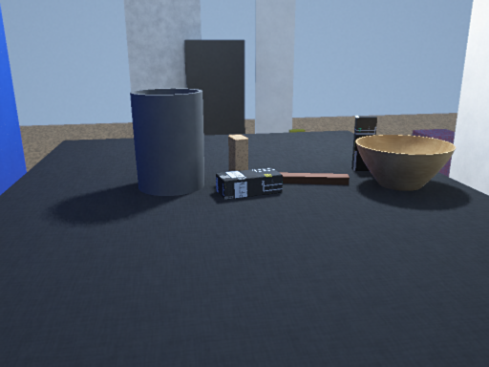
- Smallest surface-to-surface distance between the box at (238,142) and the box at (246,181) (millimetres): 13 mm
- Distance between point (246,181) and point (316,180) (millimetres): 116 mm
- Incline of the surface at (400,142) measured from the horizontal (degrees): 66 degrees
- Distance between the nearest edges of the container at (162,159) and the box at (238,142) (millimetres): 37 mm
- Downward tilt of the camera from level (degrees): 17 degrees
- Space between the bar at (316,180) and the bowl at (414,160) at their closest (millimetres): 28 mm
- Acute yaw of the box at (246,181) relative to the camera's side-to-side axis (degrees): 20 degrees
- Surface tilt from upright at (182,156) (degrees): 1 degree
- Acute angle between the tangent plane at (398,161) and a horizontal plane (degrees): 66 degrees
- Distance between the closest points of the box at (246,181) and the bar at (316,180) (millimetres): 8 mm
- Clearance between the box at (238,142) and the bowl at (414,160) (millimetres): 151 mm
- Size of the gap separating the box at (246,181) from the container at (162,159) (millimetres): 24 mm
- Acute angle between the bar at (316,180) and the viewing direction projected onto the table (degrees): 85 degrees
